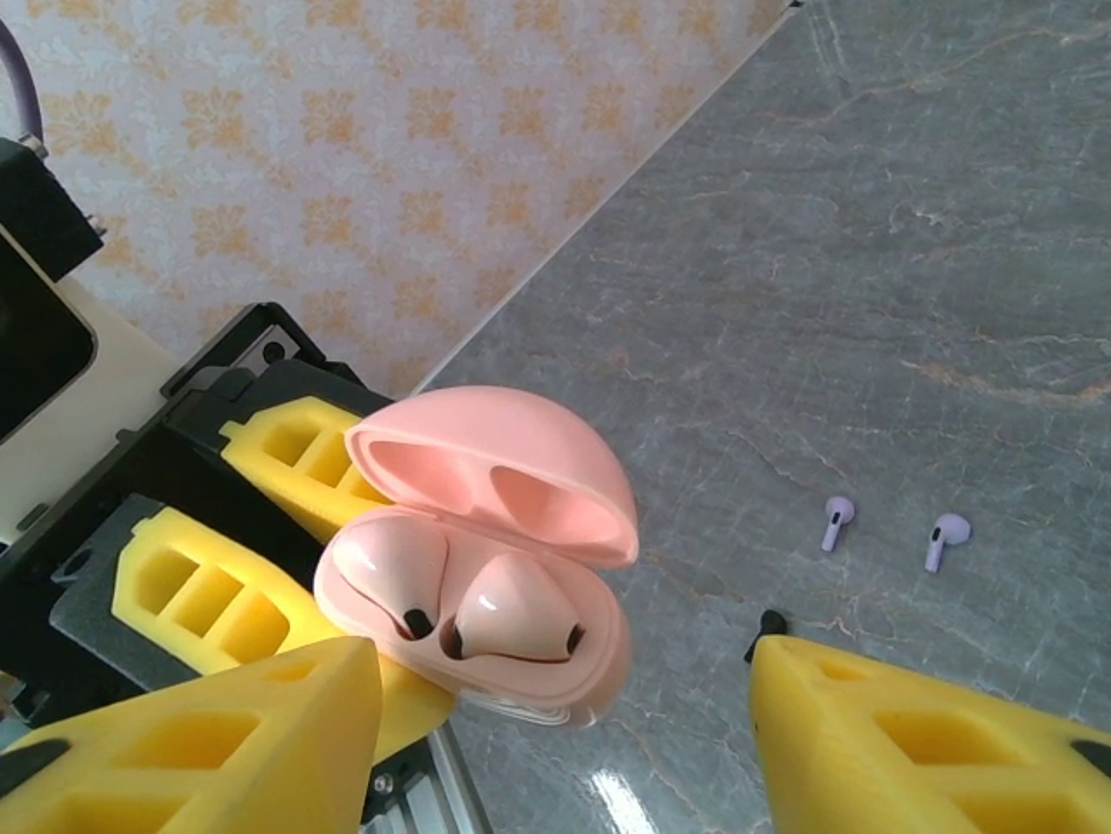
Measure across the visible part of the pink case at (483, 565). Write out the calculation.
Real size ≈ 4.9 cm
Edges: (457, 690), (521, 391)
Apparent size = √((521 - 457)² + (690 - 391)²) = 306 px
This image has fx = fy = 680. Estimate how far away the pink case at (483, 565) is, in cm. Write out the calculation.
Depth = focal length × real size / apparent size = 680 × 4.9 / 306 = 10.9 cm
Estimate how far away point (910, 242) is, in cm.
46.2
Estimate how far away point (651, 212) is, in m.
0.636
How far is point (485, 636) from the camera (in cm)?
10.4
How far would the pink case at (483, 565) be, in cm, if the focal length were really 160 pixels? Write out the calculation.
Depth = focal length × real size / apparent size = 160 × 4.9 / 306 = 2.6 cm
